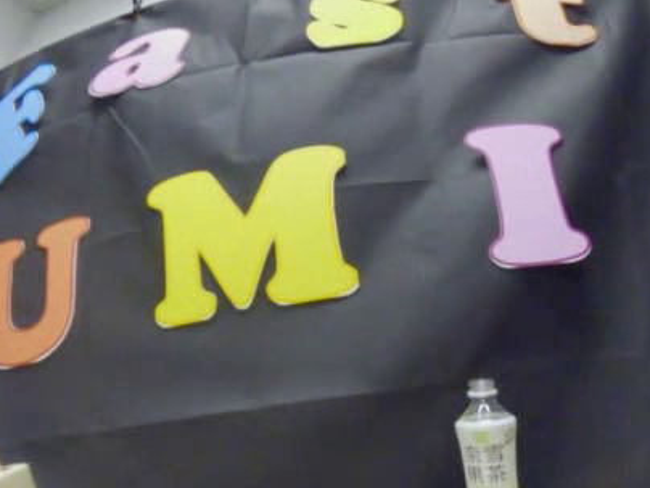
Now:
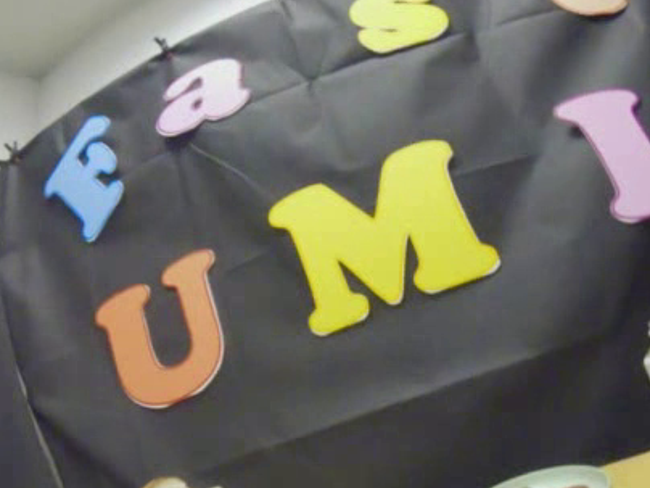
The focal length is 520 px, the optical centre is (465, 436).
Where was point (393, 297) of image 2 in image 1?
[242, 301]
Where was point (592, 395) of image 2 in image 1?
[420, 445]
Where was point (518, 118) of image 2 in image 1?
[427, 138]
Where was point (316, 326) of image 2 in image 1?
[160, 316]
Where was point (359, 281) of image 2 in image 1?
[213, 278]
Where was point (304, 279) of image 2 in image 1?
[162, 265]
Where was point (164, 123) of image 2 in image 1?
[97, 82]
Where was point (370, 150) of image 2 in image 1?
[266, 145]
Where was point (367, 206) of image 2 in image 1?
[243, 202]
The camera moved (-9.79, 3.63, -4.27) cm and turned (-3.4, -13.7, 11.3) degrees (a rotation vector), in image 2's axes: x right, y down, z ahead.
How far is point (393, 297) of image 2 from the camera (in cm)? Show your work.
Same point in image 1: (242, 301)
Lens distortion: too large to triangulate
Depth ~ 82.7 cm
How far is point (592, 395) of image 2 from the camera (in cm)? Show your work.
Same point in image 1: (420, 445)
Lens distortion: too large to triangulate
Depth ~ 83.6 cm
